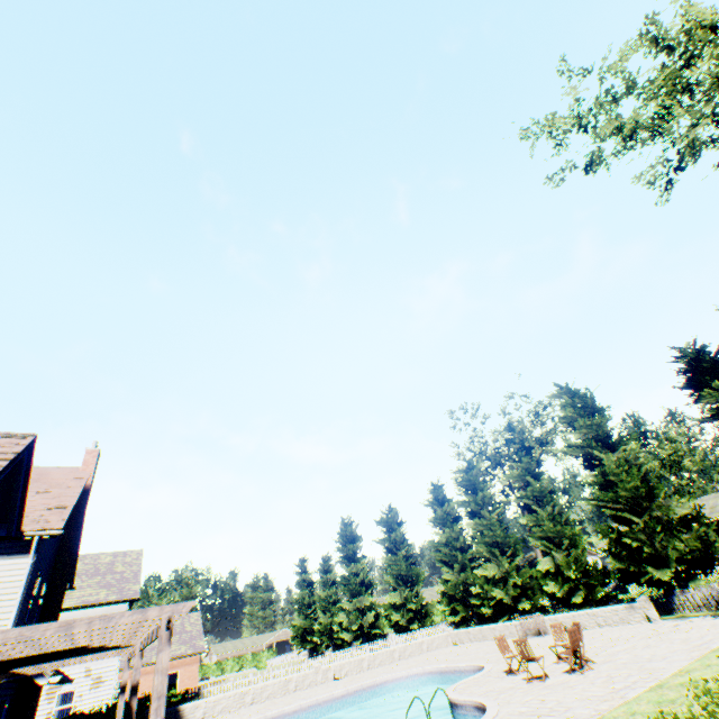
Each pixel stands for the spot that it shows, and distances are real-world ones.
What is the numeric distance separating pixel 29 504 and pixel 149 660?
1504 inches

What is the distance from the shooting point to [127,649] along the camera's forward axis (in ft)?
32.4

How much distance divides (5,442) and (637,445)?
2781cm

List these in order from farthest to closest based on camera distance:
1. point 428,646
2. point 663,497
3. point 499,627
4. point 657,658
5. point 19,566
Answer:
1. point 428,646
2. point 499,627
3. point 663,497
4. point 19,566
5. point 657,658

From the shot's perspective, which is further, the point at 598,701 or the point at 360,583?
the point at 360,583

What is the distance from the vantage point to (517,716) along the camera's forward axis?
8664mm

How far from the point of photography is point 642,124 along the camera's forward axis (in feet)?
47.5

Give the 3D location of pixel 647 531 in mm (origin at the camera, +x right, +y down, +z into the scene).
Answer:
(15605, 9339, 19469)

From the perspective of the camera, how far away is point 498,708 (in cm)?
945

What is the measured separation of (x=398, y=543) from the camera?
36.2 meters

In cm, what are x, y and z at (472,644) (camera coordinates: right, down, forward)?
(764, 1926, 2431)

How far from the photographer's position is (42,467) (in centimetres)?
1741

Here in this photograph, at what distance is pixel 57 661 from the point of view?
8.66 meters

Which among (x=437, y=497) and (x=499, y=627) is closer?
(x=499, y=627)

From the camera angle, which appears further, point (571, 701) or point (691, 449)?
point (691, 449)

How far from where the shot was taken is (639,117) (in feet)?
47.2

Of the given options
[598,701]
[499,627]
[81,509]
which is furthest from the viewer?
[499,627]

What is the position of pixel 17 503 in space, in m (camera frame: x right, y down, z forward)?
(-7.30, 3.08, 7.67)

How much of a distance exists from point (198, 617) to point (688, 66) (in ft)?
209

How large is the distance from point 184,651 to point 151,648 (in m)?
3.64

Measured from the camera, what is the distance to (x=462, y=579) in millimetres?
30094

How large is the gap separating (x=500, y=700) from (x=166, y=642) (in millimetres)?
10233

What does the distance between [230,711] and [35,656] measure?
1841 cm
